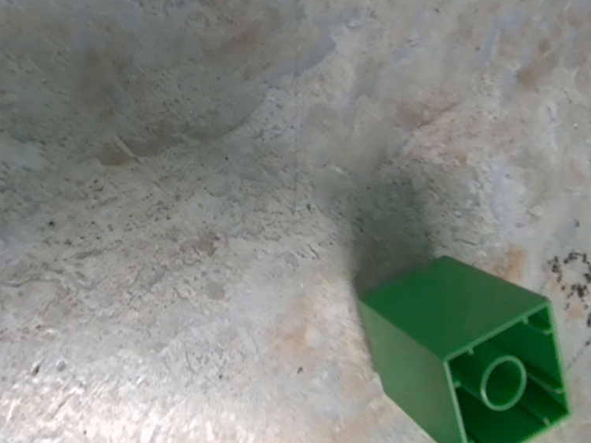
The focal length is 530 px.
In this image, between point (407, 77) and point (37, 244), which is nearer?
point (37, 244)

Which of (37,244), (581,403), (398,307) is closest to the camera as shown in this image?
(37,244)

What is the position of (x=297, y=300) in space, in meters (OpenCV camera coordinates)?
(-0.001, 0.022, 0.162)

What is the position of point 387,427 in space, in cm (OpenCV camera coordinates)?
(2.8, 6.2, 18.5)

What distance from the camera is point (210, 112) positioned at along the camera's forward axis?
14.0 cm

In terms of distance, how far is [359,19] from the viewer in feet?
0.499

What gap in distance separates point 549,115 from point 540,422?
0.090 meters

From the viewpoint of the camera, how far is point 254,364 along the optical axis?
161mm

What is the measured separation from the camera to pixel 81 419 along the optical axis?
0.143 meters

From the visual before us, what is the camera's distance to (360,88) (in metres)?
0.156

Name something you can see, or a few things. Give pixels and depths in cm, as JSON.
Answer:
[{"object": "dark green brick", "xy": [464, 358], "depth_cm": 14.6}]

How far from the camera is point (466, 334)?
0.137 m

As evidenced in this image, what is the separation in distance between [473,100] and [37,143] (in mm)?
130

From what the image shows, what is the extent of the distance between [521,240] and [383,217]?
5.3 centimetres

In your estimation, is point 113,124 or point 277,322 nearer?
point 113,124

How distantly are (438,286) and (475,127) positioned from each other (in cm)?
5.0

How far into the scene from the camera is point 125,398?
0.481ft

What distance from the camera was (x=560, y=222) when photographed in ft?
0.643
